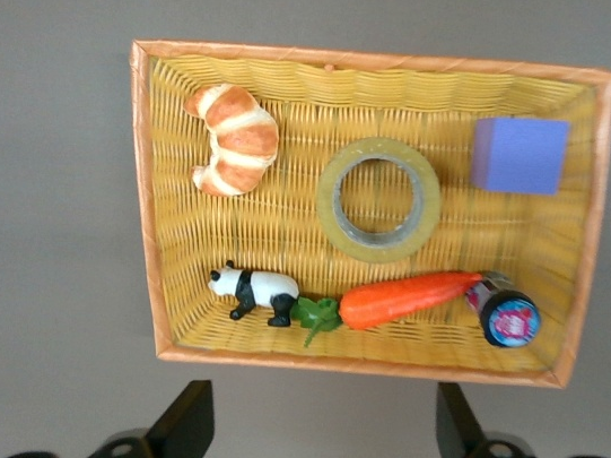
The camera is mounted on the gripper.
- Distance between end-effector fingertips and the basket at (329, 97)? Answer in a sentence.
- The straight-line distance between the gripper tips and the basket at (329, 97) is 311 mm.
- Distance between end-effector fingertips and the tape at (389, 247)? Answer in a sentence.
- The straight-line distance between the gripper tips and the tape at (389, 247) is 243 mm.
